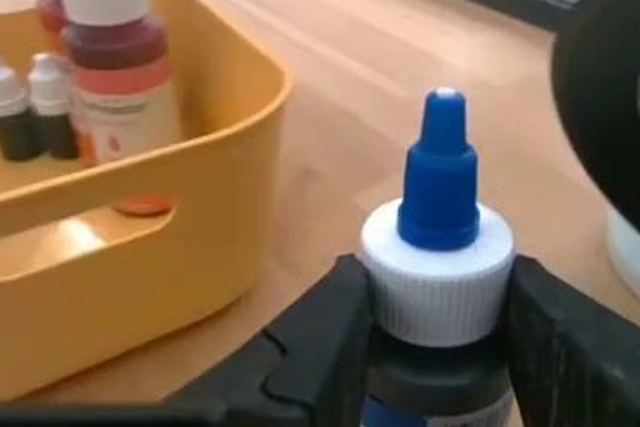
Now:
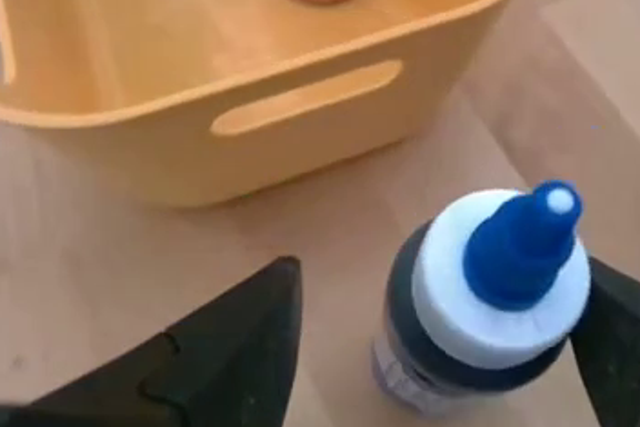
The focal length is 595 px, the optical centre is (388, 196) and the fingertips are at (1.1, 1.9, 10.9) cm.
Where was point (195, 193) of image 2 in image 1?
out of view
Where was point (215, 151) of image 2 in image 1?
out of view
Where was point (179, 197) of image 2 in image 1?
out of view
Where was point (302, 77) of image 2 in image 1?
[60, 204]
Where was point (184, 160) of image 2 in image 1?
out of view
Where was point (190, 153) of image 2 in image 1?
out of view
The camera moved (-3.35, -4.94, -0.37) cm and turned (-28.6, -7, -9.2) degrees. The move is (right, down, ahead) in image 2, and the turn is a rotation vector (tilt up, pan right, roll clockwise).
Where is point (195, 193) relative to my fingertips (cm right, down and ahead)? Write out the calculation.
Match in image 1: out of view, so can't triangulate
Depth ≈ 16.7 cm
Right of the camera = (x − centre x) × depth ÷ focal length = (195 − 388) × 16.7 ÷ 595 = -5.4 cm
Down from the camera = (y − centre y) × depth ÷ focal length = (193 − 196) × 16.7 ÷ 595 = -0.1 cm
Offset = (right, down, depth) − fingertips = (-5.4, -0.1, 16.7) − (1.1, 1.9, 10.9) = (-6.5, -2.0, 5.8) cm
Between the fingers? no
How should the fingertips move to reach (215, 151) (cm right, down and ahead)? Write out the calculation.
Match in image 1: out of view, so can't triangulate
Depth ≈ 14.5 cm
Right of the camera = (x − centre x) × depth ÷ focal length = (215 − 388) × 14.5 ÷ 595 = -4.2 cm
Down from the camera = (y − centre y) × depth ÷ focal length = (151 − 196) × 14.5 ÷ 595 = -1.1 cm
Offset = (right, down, depth) − fingertips = (-4.2, -1.1, 14.5) − (1.1, 1.9, 10.9) = (-5.3, -3.0, 3.6) cm
Between the fingers? no
